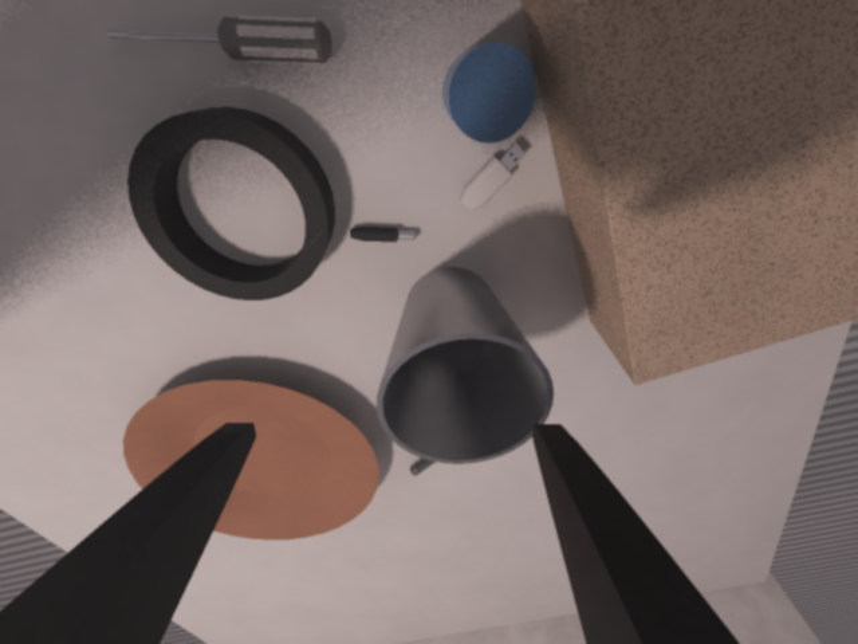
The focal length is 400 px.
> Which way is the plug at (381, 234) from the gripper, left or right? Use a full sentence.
Compared with the jaws, the plug at (381, 234) is off to the left.
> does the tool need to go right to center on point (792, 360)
Yes
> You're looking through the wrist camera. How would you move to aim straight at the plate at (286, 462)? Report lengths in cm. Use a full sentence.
Getting the TCP in line with the plate takes 11.6 cm to the left and 18.4 cm down.
